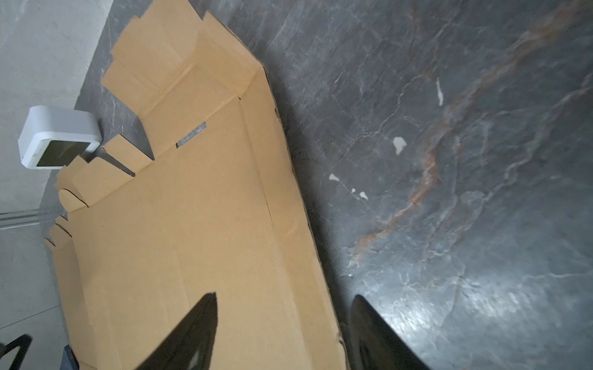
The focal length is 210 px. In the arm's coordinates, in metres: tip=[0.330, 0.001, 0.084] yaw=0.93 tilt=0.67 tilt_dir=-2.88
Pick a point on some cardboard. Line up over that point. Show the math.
Cardboard: at (186, 230)
Where the gripper would land: (334, 248)
Gap right in the image: about -0.182 m
Gap up in the image: about -0.011 m (as if seen from straight overhead; perspective puts the point's pixel above the landing spot)
Image right, in the arm's axes = (cos(yaw), sin(yaw)) = (cos(0.93), sin(0.93)) = (0.598, 0.802)
Image up, in the arm's axes = (-sin(yaw), cos(yaw)) = (-0.802, 0.598)
Move = gap right * image right + gap up * image up = -0.182 * (0.598, 0.802) + (-0.011) * (-0.802, 0.598) = (-0.100, -0.153) m
Goal = tip + move = (0.330, 0.001) + (-0.100, -0.153) = (0.230, -0.152) m
Length of the move = sqrt((-0.100)^2 + (-0.153)^2) = 0.183 m
Lined up before the move (within 0.02 m)? 0.183 >= 0.02, so no
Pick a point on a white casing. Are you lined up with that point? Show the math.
White casing: at (50, 124)
Where the gripper would land: (334, 248)
Gap right in the image: about -0.397 m
Gap up in the image: about 0.121 m
Image right, in the arm's axes = (cos(yaw), sin(yaw)) = (cos(0.93), sin(0.93)) = (0.598, 0.802)
Image up, in the arm's axes = (-sin(yaw), cos(yaw)) = (-0.802, 0.598)
Move = gap right * image right + gap up * image up = -0.397 * (0.598, 0.802) + 0.121 * (-0.802, 0.598) = (-0.334, -0.246) m
Goal = tip + move = (0.330, 0.001) + (-0.334, -0.246) = (-0.004, -0.245) m
Length of the move = sqrt((-0.334)^2 + (-0.246)^2) = 0.415 m
Lined up (within 0.02 m)? 0.415 >= 0.02, so no
